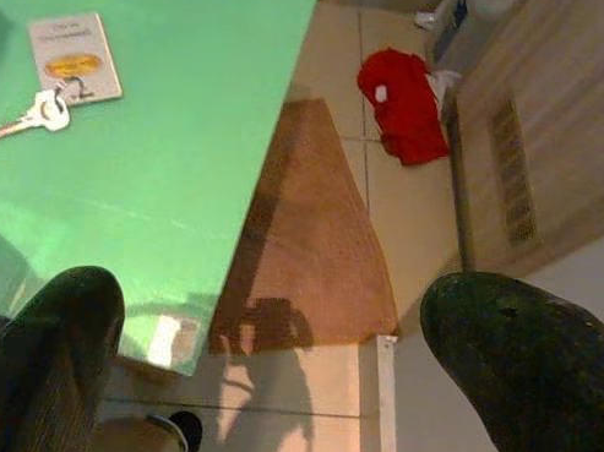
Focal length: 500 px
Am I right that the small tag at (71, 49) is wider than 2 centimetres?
yes

